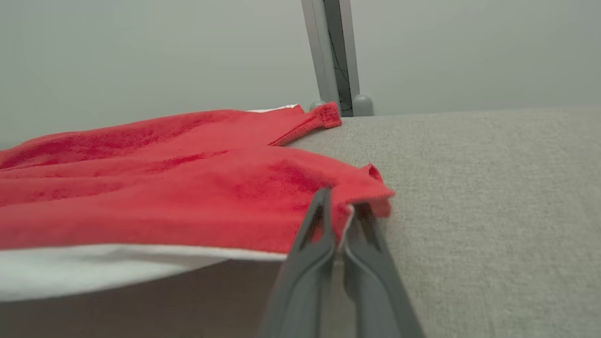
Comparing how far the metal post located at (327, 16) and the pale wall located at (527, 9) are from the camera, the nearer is the pale wall.
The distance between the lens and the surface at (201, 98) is 73.4 centimeters.
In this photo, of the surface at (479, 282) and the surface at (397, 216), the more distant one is the surface at (397, 216).
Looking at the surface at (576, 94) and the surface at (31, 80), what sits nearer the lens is the surface at (576, 94).
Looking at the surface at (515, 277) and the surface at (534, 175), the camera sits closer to the surface at (515, 277).
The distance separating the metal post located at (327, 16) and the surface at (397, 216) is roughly 51.5 centimeters.
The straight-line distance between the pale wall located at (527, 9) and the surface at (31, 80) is 96.8 centimeters.
